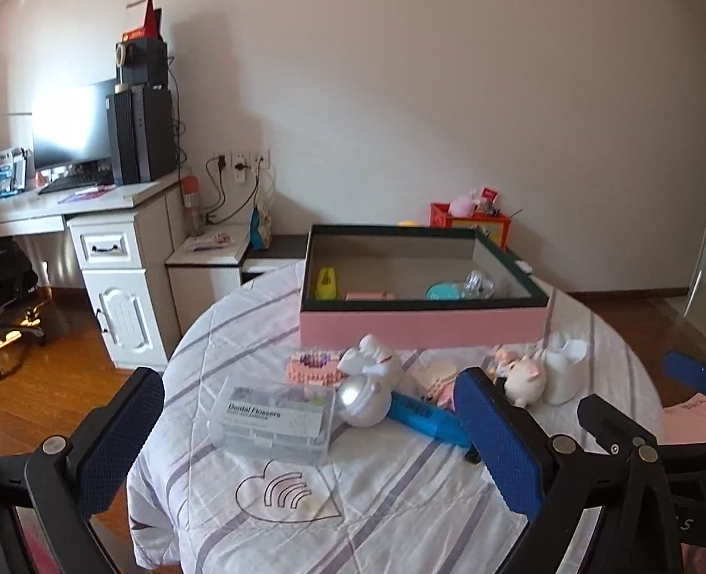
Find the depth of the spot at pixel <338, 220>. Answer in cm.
158.4 centimetres

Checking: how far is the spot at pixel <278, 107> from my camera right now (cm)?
132.9 centimetres

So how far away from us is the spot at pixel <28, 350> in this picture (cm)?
119.2 centimetres

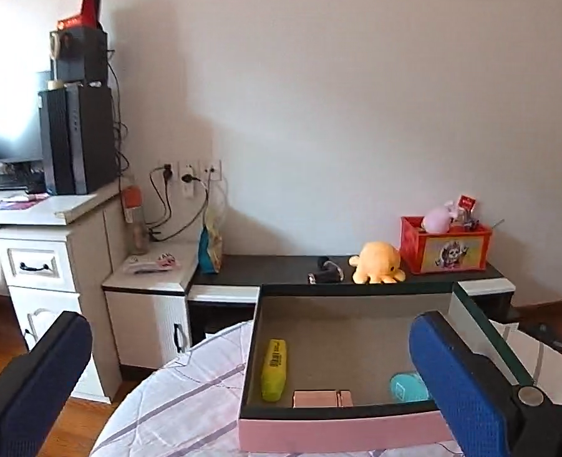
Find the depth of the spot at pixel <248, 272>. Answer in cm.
143.1 centimetres

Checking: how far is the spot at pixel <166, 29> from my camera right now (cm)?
132.4 centimetres

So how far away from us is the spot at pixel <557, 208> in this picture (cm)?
155.1 centimetres

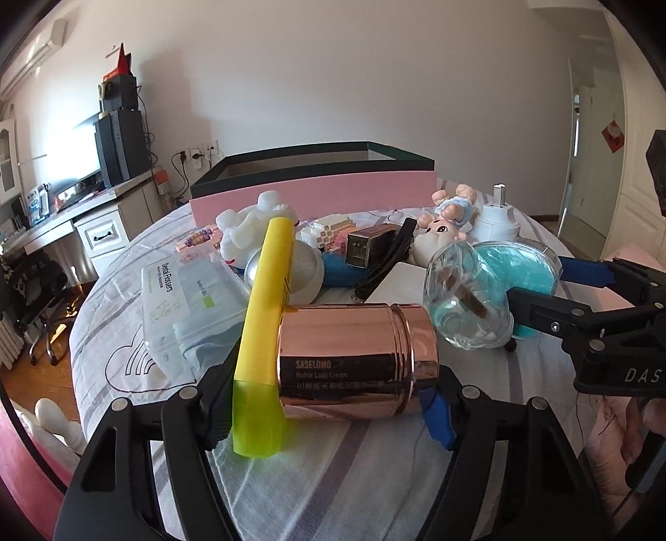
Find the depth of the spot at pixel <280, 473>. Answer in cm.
7.3 centimetres

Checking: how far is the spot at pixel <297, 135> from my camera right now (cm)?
130.4 centimetres

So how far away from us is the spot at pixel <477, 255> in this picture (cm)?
12.1 centimetres

